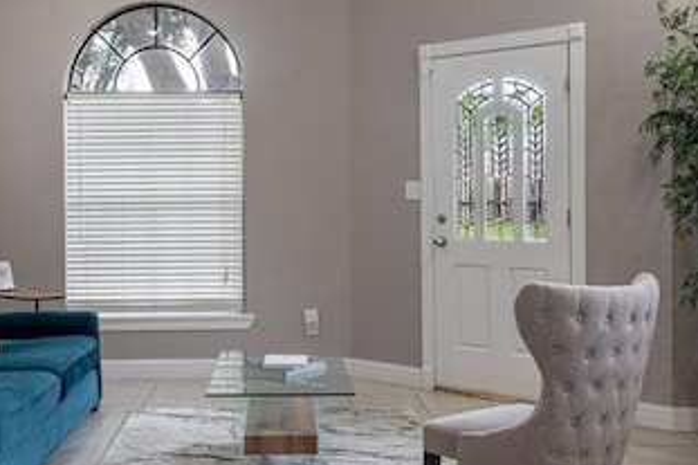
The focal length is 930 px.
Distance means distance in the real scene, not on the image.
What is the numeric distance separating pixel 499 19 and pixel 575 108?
72cm

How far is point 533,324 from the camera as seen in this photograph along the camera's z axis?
283 cm

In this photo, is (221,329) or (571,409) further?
(221,329)

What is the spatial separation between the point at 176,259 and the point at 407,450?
239 centimetres

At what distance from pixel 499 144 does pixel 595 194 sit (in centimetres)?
67

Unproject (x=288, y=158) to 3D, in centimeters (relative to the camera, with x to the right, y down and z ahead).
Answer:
(-41, -49, 617)

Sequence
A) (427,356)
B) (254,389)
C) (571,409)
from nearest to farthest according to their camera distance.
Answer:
(571,409) → (254,389) → (427,356)

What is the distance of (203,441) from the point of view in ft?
15.3

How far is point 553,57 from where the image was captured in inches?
203

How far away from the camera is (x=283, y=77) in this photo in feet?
20.1

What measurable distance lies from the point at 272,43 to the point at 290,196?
102 cm

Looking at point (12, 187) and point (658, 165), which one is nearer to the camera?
point (658, 165)

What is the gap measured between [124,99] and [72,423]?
2.42 metres

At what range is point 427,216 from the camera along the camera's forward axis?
575cm

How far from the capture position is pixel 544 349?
9.29ft

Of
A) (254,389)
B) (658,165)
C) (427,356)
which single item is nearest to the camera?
(254,389)

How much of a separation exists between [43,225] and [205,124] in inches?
50.0

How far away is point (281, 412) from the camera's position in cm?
448

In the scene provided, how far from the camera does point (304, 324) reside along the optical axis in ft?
20.4

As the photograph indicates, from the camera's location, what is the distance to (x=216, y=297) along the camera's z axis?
625 centimetres

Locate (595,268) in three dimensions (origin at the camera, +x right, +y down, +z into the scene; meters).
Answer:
(1.30, 0.19, 5.05)

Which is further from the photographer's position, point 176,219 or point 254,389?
point 176,219

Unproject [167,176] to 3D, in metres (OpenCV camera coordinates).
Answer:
(-1.23, -0.38, 6.21)
